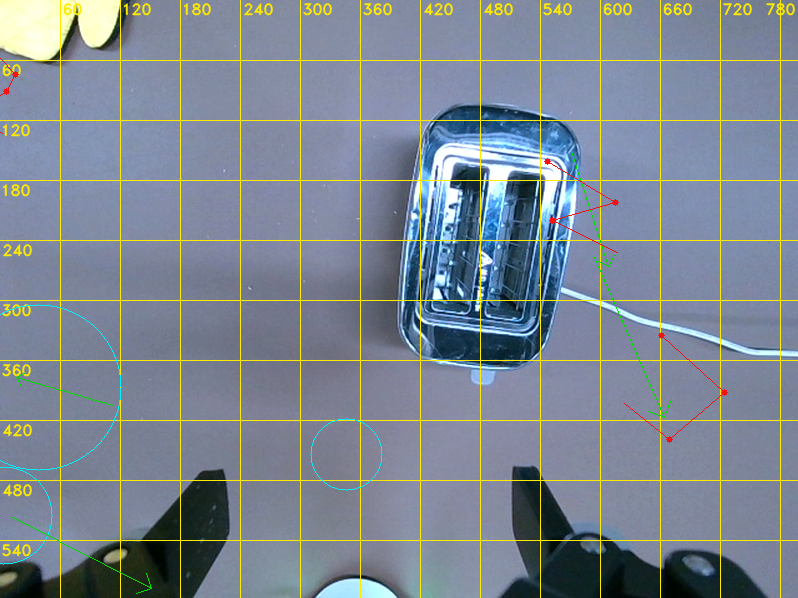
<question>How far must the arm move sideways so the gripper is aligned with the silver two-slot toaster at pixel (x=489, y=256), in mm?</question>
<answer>right by 96</answer>
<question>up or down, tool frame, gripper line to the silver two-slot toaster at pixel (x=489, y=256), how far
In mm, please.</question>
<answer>up by 68</answer>
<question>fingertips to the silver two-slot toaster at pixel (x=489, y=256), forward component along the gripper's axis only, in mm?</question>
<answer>300</answer>
